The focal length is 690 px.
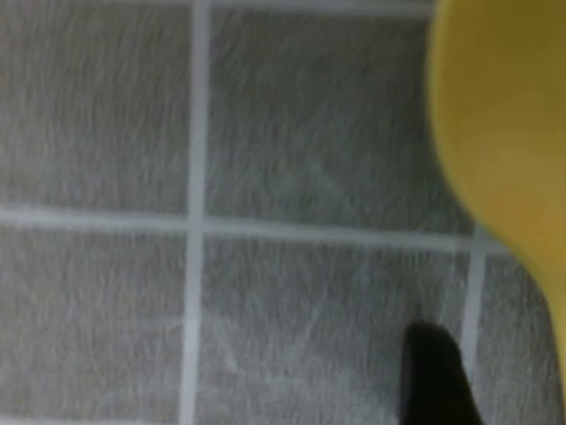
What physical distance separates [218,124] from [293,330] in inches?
1.60

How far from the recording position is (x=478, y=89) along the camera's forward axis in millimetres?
109

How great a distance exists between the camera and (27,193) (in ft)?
0.403

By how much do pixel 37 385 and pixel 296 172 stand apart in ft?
0.207

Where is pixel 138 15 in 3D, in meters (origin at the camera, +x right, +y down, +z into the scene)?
(-0.024, -0.033, 0.116)

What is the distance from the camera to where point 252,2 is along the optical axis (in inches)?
4.55

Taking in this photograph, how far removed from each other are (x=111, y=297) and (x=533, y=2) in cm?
8.8

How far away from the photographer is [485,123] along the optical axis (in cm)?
10.9

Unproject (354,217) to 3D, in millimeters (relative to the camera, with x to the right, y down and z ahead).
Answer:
(13, 1, 124)

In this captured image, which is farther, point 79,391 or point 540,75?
point 79,391

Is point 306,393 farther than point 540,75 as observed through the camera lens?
Yes

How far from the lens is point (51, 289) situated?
12.7cm

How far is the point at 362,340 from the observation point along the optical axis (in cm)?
12.9

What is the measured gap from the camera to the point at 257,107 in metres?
0.119

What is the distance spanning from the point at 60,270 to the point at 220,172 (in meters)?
0.034

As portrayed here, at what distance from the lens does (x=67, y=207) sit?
0.123 meters

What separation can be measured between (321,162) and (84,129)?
0.042m

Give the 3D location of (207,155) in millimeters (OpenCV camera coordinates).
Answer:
(-13, -10, 121)

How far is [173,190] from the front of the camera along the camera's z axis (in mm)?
123

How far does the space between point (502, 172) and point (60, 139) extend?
0.075m

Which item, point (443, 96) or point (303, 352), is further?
point (303, 352)
